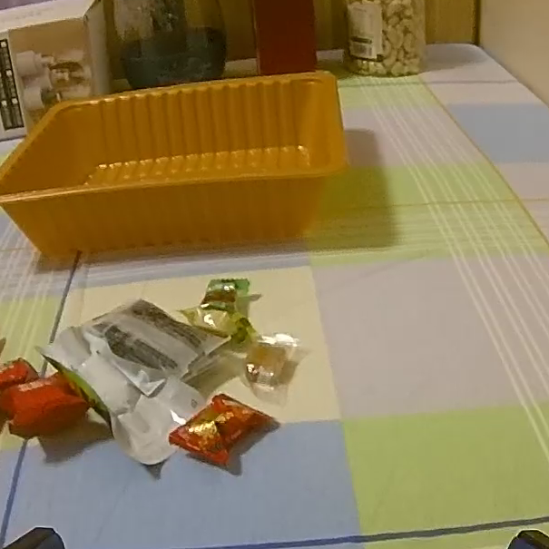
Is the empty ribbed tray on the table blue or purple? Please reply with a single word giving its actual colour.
Orange
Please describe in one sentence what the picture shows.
The picture shows an empty ribbed plastic tray on a table with a checked covering, with several wrapped sweets and a silvery-white packet in front of it and a box and containers behind it.
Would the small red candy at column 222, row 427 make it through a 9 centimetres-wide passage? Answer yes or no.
Yes
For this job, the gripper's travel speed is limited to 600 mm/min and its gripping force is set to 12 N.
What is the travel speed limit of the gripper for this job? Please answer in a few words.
600 mm/min
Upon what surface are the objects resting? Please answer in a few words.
A table with a checked cloth
